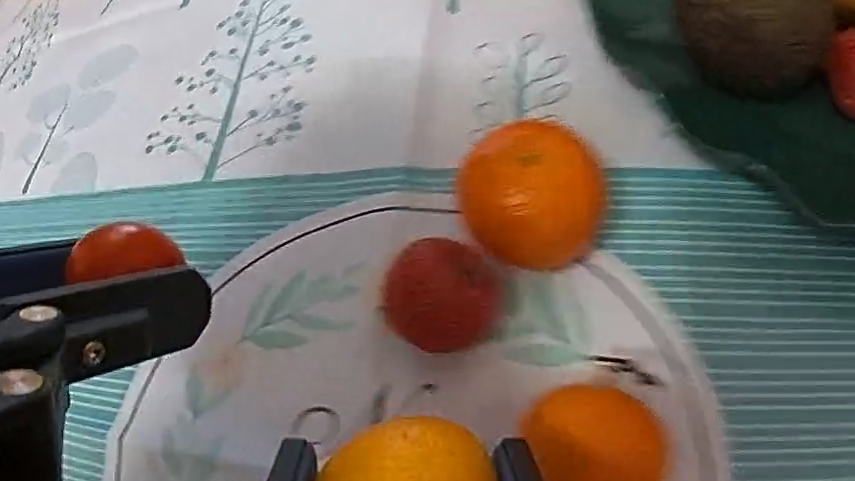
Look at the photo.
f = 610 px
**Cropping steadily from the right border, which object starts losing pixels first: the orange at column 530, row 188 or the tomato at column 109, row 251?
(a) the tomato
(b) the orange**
(b) the orange

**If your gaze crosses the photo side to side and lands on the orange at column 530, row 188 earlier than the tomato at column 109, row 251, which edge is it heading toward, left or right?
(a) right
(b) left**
(b) left

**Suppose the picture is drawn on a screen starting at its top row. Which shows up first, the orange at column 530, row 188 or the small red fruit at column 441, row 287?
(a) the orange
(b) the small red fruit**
(a) the orange

